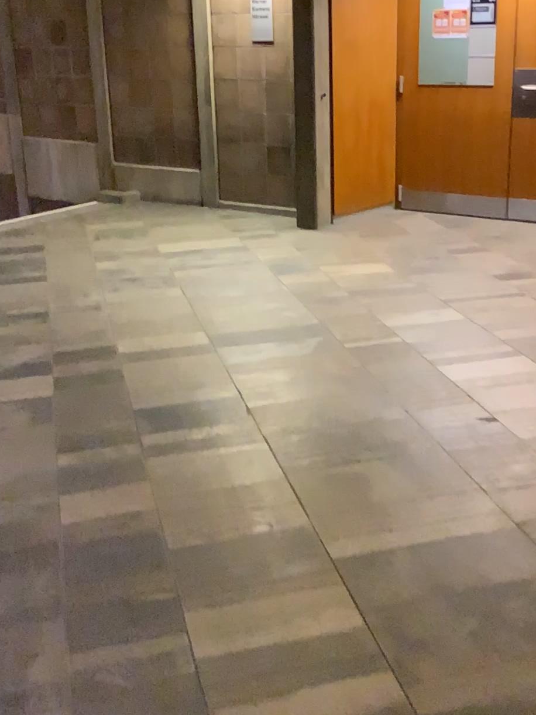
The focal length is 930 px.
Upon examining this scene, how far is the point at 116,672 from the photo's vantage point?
232 cm

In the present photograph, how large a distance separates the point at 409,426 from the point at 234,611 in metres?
1.28

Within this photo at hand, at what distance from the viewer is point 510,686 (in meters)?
2.23

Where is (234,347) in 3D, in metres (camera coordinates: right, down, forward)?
(-0.16, -0.05, 4.42)

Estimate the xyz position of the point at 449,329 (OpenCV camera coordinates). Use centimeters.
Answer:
(91, -14, 464)

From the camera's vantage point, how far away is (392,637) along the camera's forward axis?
2.41 m

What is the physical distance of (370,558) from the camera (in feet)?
8.99

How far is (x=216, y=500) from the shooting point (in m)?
3.08

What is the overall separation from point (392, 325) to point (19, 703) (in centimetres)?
290

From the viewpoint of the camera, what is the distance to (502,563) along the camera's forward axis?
270cm

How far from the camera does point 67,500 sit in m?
3.11

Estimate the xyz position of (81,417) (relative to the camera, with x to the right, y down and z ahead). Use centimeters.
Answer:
(-74, 24, 375)

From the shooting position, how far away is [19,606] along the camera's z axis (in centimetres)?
259

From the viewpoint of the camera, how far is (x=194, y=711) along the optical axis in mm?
2186
